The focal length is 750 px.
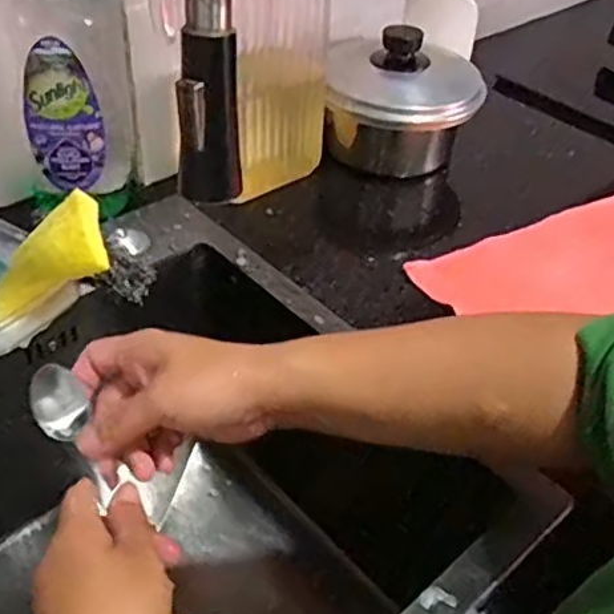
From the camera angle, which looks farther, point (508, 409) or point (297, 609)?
point (297, 609)

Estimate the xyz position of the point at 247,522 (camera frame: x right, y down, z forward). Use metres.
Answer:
(-0.053, 0.194, 0.700)

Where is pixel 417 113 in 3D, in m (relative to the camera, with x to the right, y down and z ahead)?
(0.101, -0.176, 0.671)

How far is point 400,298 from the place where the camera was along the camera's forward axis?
0.608 meters

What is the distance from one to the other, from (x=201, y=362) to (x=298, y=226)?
26.6 centimetres

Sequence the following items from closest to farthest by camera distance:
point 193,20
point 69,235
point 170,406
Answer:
1. point 193,20
2. point 170,406
3. point 69,235

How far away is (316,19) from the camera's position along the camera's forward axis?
61.4cm

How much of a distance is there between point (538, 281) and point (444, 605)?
31.0cm

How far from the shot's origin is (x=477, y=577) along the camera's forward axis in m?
0.430

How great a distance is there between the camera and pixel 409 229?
0.772 metres

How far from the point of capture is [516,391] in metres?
0.409

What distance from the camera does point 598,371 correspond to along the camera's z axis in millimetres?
384

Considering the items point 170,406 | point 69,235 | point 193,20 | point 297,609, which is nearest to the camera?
point 193,20

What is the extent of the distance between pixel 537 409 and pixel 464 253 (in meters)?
0.257

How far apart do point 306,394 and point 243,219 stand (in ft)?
0.915

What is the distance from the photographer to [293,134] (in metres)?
0.687

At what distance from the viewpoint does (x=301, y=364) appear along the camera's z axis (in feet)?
1.389

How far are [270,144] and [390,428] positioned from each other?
0.339 meters

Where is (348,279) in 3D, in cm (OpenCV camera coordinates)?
(3.4, -2.3, 61.8)

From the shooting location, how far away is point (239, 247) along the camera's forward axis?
63.5 cm

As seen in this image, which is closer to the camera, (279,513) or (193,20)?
(193,20)

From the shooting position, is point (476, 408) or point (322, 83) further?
point (322, 83)

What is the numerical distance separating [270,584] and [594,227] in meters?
0.427
